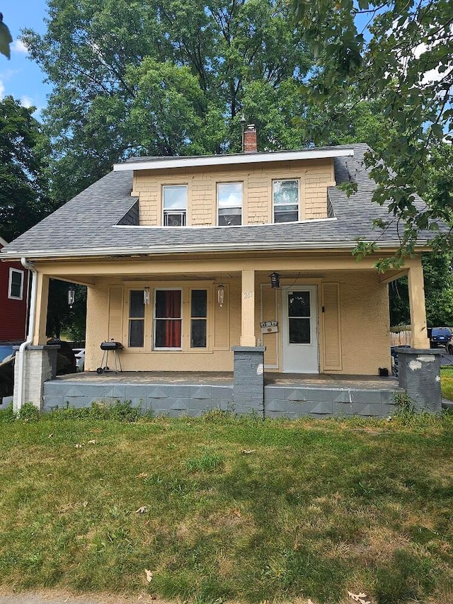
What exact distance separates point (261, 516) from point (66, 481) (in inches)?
86.5

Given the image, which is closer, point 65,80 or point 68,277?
point 68,277

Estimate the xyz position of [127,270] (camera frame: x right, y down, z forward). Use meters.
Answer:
(-1.90, -0.61, 7.44)

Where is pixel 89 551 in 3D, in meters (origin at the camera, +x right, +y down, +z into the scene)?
(-1.03, 1.89, 2.94)

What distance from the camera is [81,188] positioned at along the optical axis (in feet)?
63.2

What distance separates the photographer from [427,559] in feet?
9.12

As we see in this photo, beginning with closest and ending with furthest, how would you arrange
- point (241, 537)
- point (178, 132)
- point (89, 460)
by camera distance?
point (241, 537) < point (89, 460) < point (178, 132)

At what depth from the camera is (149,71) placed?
16.1 m

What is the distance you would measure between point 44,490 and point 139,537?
147cm

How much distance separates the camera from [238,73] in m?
19.7

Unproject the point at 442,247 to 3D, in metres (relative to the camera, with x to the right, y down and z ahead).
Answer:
(2.11, -0.53, 3.80)

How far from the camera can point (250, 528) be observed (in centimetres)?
321

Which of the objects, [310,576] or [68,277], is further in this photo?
[68,277]

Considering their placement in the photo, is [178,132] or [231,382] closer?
[231,382]

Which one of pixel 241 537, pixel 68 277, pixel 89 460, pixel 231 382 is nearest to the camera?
pixel 241 537

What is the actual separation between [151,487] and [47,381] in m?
4.19

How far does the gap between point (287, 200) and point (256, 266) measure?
298 cm

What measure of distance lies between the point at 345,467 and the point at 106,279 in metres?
7.19

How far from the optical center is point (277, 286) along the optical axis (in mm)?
8273

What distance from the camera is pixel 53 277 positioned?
26.8 feet

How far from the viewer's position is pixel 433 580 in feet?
8.40

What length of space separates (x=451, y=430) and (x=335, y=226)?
3.93 metres

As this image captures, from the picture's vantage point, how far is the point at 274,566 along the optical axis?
8.89 ft
